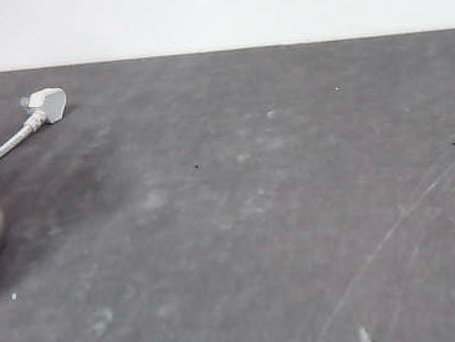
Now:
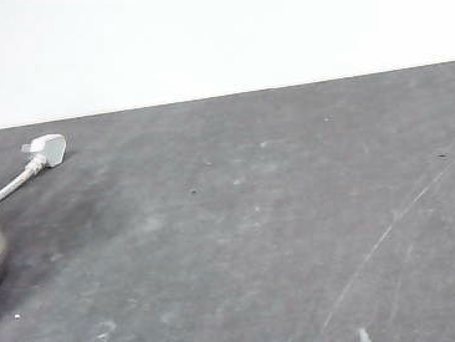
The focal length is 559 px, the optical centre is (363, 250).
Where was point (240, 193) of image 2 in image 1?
[244, 171]
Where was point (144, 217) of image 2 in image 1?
[145, 191]
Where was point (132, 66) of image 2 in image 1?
[137, 13]
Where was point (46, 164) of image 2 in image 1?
[46, 121]
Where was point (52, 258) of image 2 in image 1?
[51, 232]
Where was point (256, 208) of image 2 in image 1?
[260, 190]
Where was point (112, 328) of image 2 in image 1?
[109, 319]
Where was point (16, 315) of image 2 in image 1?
[13, 295]
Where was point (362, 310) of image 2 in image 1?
[362, 319]
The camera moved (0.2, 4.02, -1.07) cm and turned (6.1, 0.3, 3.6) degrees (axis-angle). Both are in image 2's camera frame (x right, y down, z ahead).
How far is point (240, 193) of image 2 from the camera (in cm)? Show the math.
Same point in image 1: (244, 171)
Lens distortion: small
With the camera's turn undone = (244, 171) rotated by (-6.1, -0.3, -3.6) degrees = (239, 239)
Shift in y = 239 − 193 = 46 px
Pixels from centre = 239 − 250 = -11 px
Depth = (focal length × move down − pixels from centre × move ahead) / shift = (559 × 4.02 − (-11) × (-1.07)) / 46 = (2247.18 − 11.77) / 46 = 2235.41 / 46 = 48.6 cm
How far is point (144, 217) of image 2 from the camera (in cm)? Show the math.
Same point in image 1: (145, 191)
Lens distortion: small
With the camera's turn undone = (145, 191) rotated by (-6.1, -0.3, -3.6) degrees = (141, 264)
Shift in y = 264 − 217 = 47 px
Pixels from centre = 264 − 250 = 14 px
Depth = (focal length × move down − pixels from centre × move ahead) / shift = (559 × 4.02 − 14 × (-1.07)) / 47 = (2247.18 − (-14.98)) / 47 = 2262.16 / 47 = 48.1 cm
